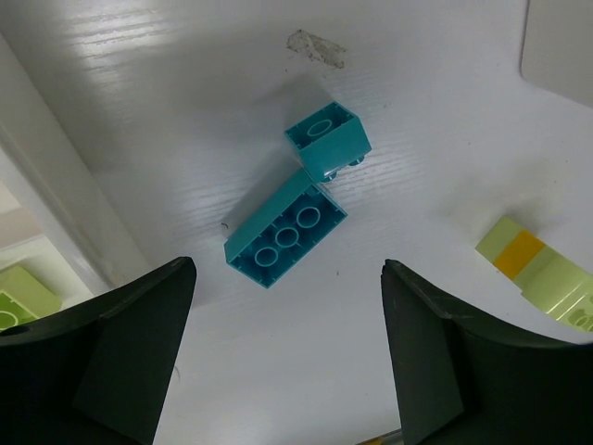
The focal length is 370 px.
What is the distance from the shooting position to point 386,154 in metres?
0.21

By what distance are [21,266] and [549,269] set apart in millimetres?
295

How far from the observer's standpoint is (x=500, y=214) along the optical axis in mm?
260

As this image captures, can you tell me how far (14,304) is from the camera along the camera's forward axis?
0.18 metres

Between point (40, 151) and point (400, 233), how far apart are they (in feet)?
0.66

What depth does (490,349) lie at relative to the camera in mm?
60

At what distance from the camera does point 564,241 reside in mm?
293

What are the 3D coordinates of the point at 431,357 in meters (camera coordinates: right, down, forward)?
(0.033, 0.032, 0.088)

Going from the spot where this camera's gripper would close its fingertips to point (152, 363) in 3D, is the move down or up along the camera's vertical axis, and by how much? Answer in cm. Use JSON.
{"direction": "down", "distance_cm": 2.5}

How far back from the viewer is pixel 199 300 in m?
0.23

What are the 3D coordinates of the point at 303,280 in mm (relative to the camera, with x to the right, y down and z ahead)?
(5, 37, 245)

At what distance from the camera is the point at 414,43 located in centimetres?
18.2

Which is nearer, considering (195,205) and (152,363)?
(152,363)

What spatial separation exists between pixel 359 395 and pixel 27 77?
1.093 ft

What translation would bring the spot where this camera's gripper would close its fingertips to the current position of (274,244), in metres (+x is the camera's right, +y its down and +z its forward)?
(-0.006, -0.007, 0.050)

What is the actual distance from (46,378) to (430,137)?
8.20 inches

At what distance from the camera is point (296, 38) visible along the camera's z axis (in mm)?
168

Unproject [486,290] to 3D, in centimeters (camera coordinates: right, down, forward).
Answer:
(15.9, 5.4, 30.1)

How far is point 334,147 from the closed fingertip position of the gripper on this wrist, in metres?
0.06

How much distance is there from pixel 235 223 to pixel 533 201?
21.3cm

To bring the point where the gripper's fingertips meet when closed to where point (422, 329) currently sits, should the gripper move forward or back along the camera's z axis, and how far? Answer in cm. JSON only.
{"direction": "back", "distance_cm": 5.6}

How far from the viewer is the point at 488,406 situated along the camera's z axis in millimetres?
62

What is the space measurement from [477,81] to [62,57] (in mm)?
205

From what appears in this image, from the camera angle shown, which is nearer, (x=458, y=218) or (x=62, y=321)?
(x=62, y=321)

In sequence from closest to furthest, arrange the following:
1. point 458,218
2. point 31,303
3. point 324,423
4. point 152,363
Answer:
point 152,363
point 31,303
point 458,218
point 324,423

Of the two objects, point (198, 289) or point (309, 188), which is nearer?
point (309, 188)

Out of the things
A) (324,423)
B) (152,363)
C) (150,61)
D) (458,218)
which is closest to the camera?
(152,363)
